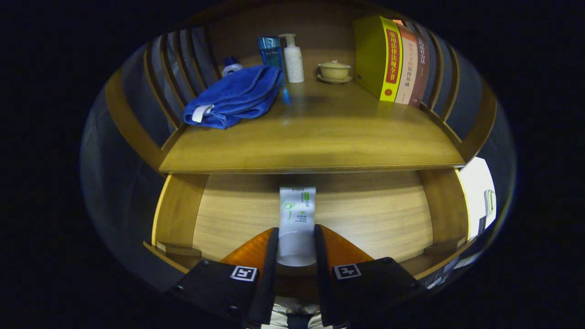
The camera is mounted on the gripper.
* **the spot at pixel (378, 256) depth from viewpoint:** 18.5cm.
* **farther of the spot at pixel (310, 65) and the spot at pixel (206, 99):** The spot at pixel (310, 65).
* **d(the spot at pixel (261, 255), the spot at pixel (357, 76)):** 48.9cm.
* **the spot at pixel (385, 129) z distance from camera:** 18.8cm.
